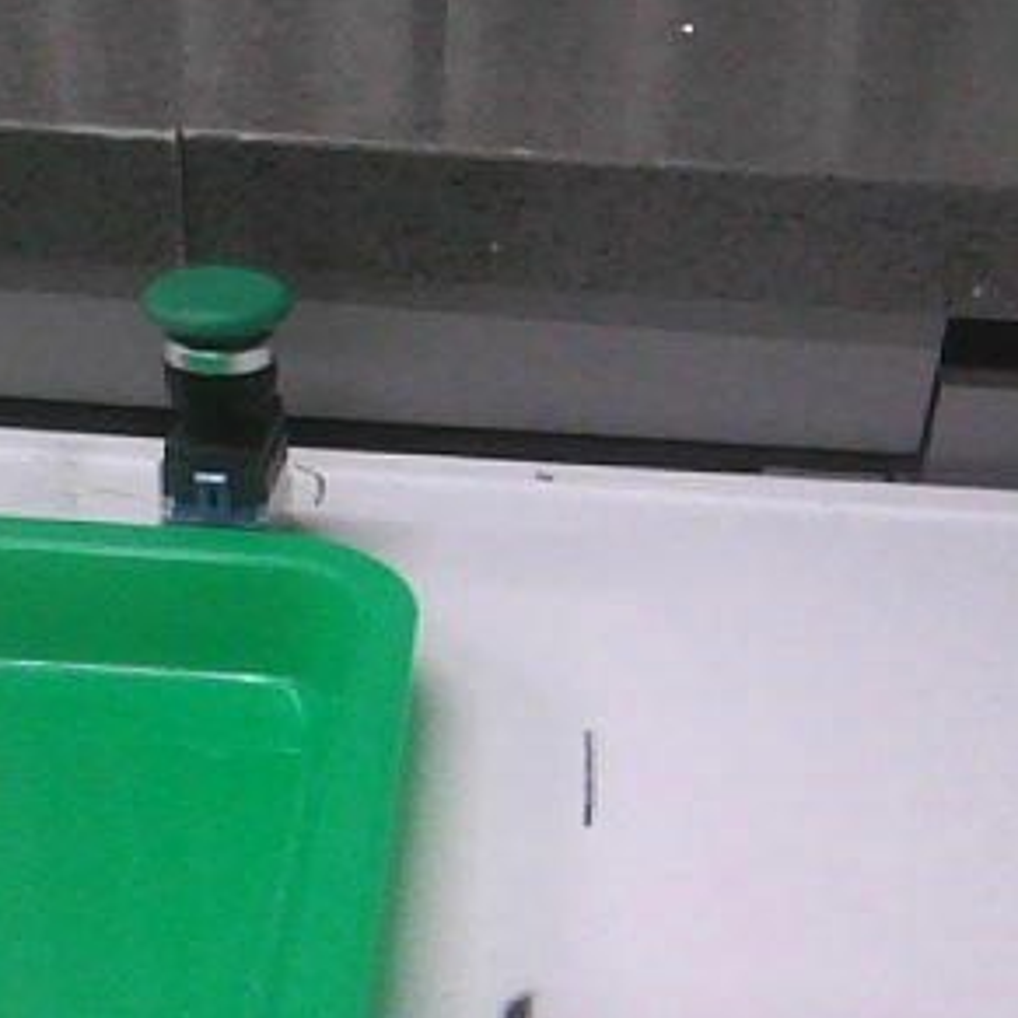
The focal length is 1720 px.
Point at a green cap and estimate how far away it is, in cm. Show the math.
Location: (201, 302)
Edges: (145, 307), (292, 307)
Apparent size = 292 - 145 = 147 px
Physical size ~ 3.7 cm
Depth = focal length * physical size / apparent size = 1720 * 3.7 / 147 = 43.3 cm
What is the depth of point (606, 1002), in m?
0.339
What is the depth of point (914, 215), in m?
0.482
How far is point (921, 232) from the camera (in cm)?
48.4
